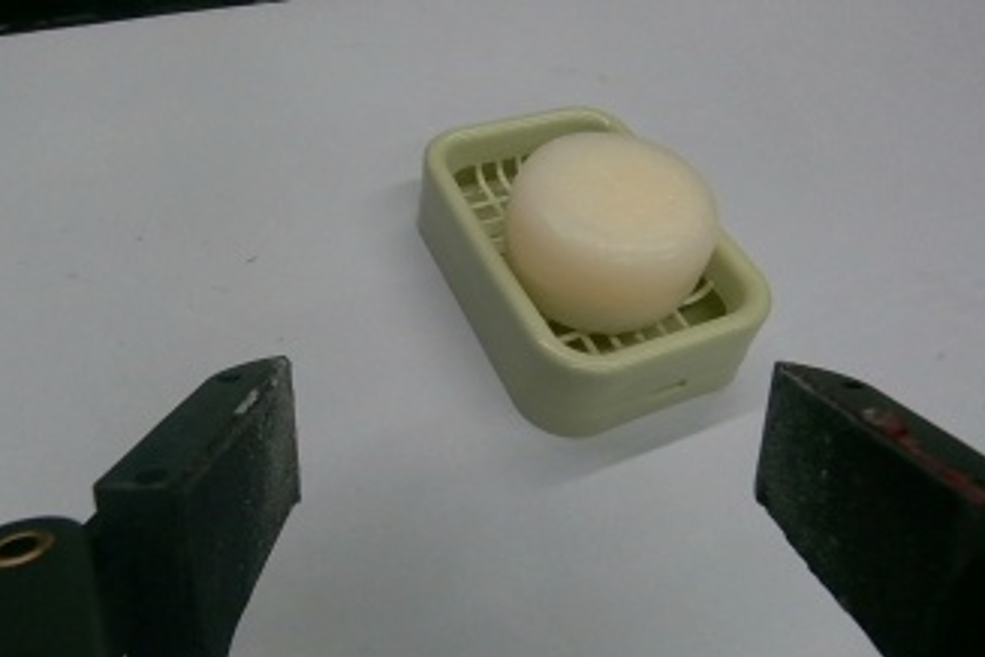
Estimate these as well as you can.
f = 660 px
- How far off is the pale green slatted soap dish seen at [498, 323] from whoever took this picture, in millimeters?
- approx. 209mm
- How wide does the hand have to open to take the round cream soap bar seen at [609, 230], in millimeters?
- approx. 64mm
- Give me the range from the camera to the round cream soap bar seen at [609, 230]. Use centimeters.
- approx. 19.2cm
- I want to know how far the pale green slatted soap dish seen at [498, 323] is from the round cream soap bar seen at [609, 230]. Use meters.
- approx. 0.045m
